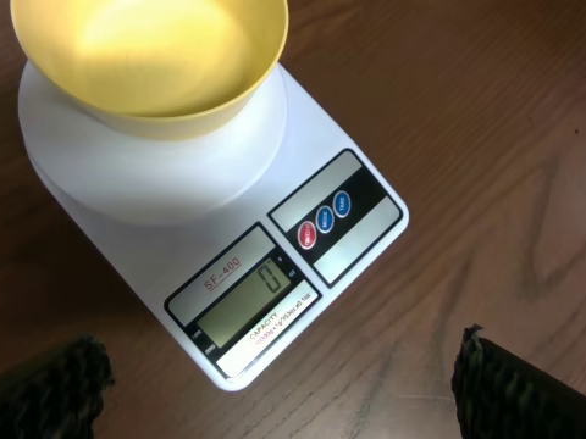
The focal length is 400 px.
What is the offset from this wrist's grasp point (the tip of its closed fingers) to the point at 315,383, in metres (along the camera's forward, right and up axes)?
(0.127, 0.015, -0.058)

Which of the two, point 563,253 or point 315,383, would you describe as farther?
point 563,253

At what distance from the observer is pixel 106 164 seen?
199 millimetres

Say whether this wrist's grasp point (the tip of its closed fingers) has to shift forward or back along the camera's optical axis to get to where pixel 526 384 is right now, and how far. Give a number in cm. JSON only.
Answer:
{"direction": "back", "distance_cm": 2.0}

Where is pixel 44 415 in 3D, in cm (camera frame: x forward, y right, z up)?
(8.0, -5.1, -4.0)

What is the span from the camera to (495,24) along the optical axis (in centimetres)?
32.2

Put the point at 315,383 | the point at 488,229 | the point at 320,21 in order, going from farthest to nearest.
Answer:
1. the point at 320,21
2. the point at 488,229
3. the point at 315,383

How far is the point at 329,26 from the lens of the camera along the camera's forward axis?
29.2 cm

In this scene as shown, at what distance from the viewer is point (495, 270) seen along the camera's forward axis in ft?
0.855

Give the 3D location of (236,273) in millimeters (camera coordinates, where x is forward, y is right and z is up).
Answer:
(211, -30, -29)

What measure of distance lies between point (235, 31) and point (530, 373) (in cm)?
21.4

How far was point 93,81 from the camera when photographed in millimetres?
200

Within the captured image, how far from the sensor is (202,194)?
20.5 centimetres

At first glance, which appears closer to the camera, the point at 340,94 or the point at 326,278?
the point at 326,278

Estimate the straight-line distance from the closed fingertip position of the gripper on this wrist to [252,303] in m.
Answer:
0.118

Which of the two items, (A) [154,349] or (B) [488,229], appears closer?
(A) [154,349]

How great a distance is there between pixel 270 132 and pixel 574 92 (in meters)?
0.260

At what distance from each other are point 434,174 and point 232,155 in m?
0.142

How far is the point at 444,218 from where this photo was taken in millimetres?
264

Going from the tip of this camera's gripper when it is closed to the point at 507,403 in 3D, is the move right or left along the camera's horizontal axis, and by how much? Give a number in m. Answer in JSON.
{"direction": "right", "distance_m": 0.047}

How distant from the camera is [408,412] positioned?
22.6 cm

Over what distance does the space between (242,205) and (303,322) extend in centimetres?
7.2

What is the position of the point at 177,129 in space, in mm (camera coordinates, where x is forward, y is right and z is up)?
(181, -53, 41)

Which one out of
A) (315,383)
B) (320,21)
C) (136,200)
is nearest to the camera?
(136,200)

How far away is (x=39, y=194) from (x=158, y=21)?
0.119 meters

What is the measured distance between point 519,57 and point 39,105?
339 millimetres

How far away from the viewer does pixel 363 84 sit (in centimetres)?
28.3
